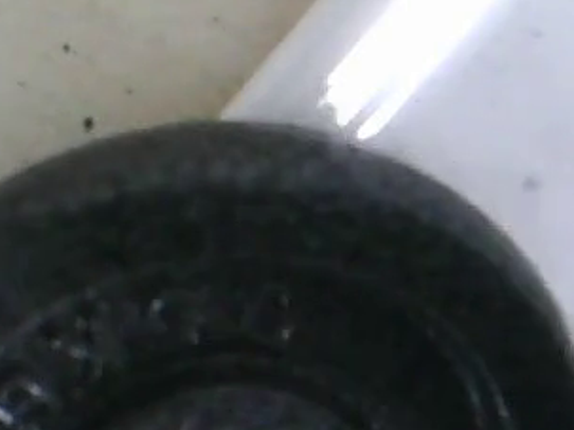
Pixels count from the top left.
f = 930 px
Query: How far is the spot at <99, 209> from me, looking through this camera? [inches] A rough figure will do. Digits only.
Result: 4
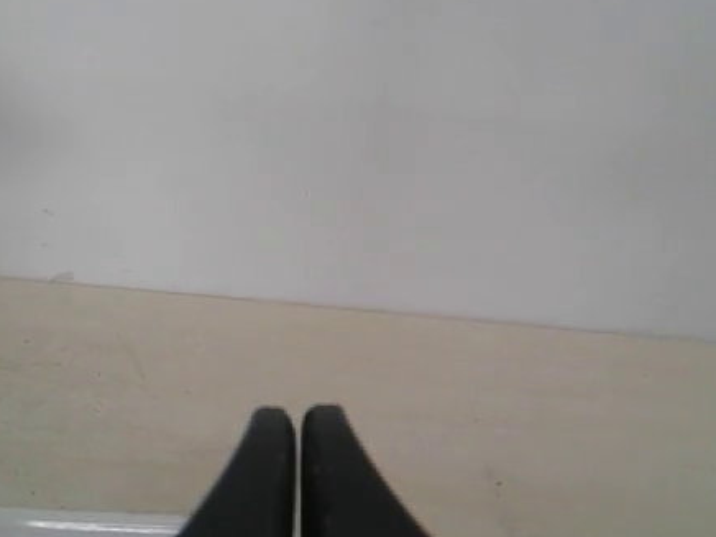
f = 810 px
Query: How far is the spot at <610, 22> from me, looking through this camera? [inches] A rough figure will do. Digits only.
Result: 23
